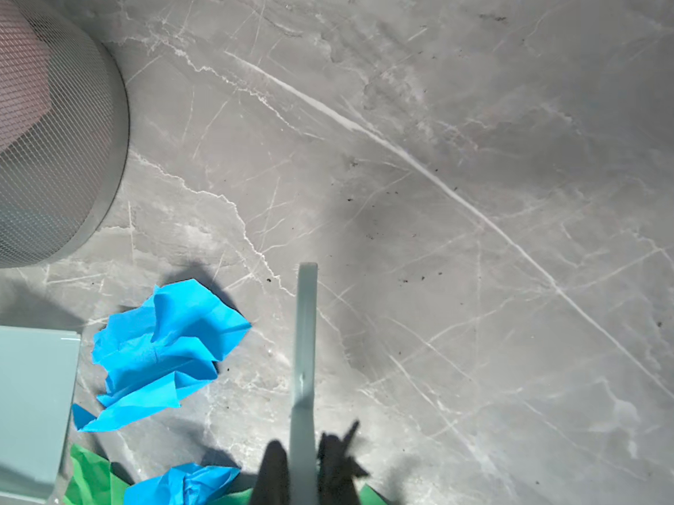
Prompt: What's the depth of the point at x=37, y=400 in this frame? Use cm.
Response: 31.1 cm

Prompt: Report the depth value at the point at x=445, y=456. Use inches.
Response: 9.4 in

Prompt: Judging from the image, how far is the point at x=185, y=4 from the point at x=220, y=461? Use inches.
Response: 13.2 in

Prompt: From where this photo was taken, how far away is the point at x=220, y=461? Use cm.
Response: 27.5 cm

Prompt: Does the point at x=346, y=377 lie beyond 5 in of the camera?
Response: yes

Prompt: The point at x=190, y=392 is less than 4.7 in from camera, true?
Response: no

